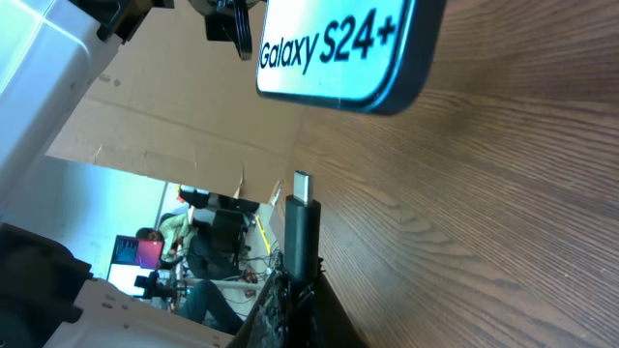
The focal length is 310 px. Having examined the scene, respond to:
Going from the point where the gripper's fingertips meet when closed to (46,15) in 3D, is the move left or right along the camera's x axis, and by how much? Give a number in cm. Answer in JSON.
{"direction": "left", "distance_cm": 14.7}

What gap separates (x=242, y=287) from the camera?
298.7cm

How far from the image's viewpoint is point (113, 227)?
351.7 cm

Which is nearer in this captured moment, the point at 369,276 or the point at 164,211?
the point at 369,276

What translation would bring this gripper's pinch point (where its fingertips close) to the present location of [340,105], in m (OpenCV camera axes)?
(0.007, -0.048, -0.032)

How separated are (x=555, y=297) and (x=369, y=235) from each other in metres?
0.252

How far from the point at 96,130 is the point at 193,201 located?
674mm

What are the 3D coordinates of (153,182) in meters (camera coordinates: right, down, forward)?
(-1.750, 0.110, 3.560)

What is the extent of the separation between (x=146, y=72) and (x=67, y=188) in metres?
3.429

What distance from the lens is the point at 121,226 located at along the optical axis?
139.40 inches

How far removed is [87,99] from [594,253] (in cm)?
83.1

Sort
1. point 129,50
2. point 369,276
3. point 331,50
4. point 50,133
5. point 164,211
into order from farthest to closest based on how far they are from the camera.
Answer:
point 164,211 > point 129,50 > point 369,276 > point 50,133 > point 331,50

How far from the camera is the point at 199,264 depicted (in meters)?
3.221

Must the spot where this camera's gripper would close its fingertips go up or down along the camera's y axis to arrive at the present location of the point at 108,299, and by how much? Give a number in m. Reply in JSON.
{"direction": "down", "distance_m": 0.070}

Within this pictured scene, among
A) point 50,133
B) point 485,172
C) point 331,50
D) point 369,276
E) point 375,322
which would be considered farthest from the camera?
point 369,276

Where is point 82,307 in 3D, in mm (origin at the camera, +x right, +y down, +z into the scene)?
(-169, 102, 234)

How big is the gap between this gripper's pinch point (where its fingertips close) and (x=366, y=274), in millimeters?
396

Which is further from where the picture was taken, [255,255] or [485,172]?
[255,255]

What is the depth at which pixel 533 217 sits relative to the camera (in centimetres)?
27.7

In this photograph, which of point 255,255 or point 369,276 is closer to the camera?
point 369,276

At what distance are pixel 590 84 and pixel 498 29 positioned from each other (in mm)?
130

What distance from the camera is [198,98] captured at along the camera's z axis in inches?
29.11

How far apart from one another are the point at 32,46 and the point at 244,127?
24.42 inches

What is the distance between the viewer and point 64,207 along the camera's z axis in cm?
332.4

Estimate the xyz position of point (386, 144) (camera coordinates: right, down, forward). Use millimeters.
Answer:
(124, -44, 493)

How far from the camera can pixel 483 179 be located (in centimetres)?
32.9

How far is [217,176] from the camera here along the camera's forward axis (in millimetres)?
805
